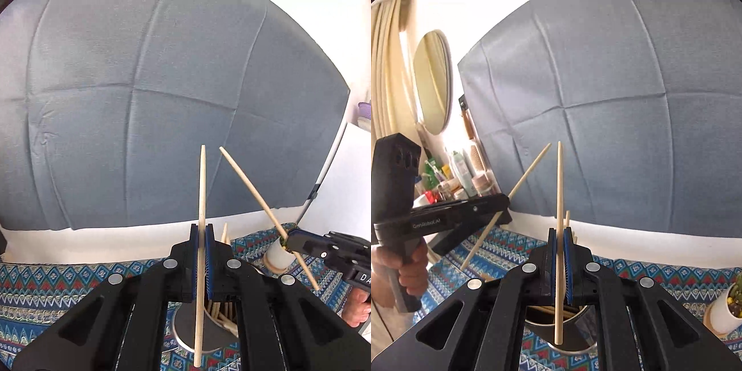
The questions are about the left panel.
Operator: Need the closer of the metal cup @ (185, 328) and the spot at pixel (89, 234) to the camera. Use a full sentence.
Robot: Between the spot at pixel (89, 234) and the metal cup @ (185, 328), the nearer to the camera turns out to be the metal cup @ (185, 328).
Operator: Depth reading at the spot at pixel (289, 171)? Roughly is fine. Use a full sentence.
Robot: The range from the camera to the spot at pixel (289, 171) is 520 mm.
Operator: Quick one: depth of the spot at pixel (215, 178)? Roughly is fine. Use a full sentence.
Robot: Measured from the camera, the spot at pixel (215, 178) is 412 mm away.
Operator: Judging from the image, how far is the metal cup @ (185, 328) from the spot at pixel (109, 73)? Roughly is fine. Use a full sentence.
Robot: distance from the metal cup @ (185, 328) to the spot at pixel (109, 73) is roughly 387 mm
